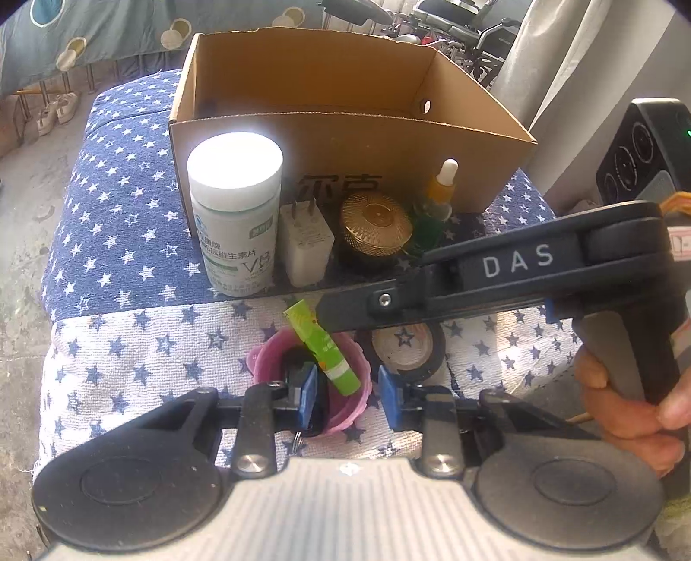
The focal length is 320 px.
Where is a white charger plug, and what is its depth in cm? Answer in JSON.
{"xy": [305, 242], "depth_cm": 22.2}
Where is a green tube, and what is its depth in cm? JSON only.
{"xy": [324, 341], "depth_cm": 19.0}
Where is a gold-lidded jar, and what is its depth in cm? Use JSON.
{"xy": [375, 225], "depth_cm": 25.1}
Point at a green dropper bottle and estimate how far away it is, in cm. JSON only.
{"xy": [436, 207], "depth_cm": 25.3}
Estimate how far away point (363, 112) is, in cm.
40.0
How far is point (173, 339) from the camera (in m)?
0.21
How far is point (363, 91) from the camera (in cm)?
38.1
